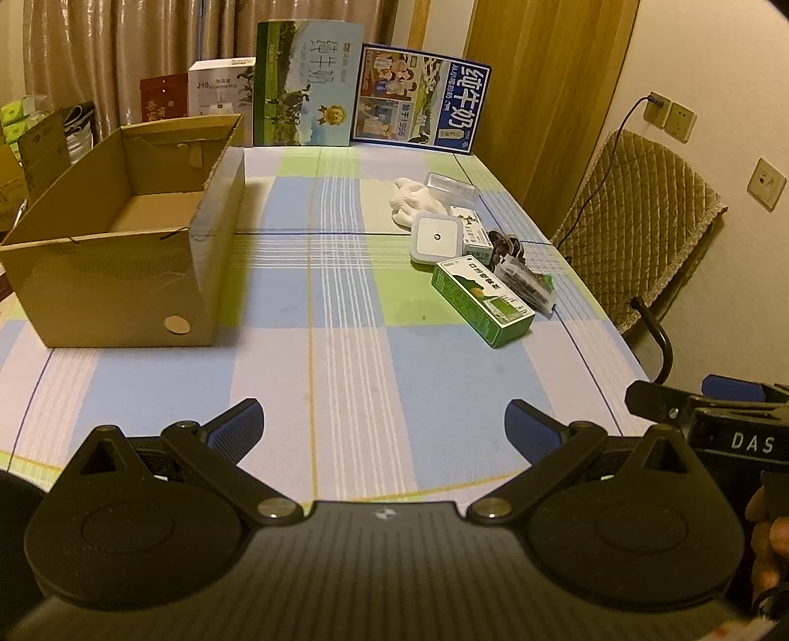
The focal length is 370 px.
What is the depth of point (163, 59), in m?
1.081
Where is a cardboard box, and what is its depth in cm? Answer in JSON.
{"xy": [116, 259], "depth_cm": 22.6}
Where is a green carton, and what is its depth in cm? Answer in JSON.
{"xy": [488, 305], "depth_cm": 37.1}
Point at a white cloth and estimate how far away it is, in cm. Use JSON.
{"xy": [412, 196], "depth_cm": 49.6}
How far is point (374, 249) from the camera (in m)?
0.469
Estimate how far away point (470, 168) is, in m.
0.734
